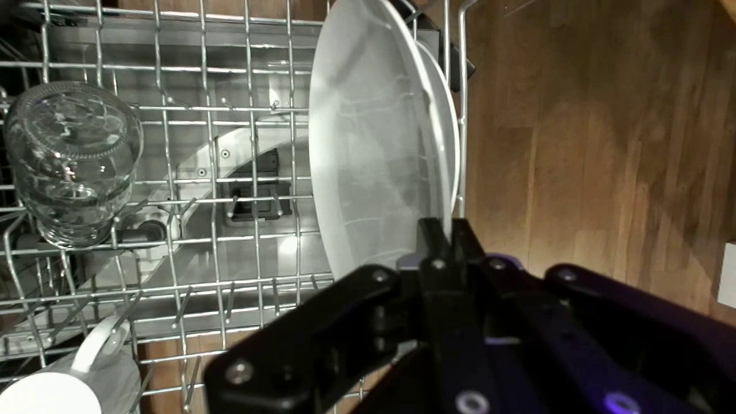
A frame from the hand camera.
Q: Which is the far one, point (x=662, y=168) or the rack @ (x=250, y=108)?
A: point (x=662, y=168)
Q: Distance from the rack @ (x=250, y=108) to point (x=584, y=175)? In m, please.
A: 1.042 m
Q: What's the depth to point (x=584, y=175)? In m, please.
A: 1.184 m
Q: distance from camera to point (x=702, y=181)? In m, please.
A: 1.280 m
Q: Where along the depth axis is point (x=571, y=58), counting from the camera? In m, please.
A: 1.115 m
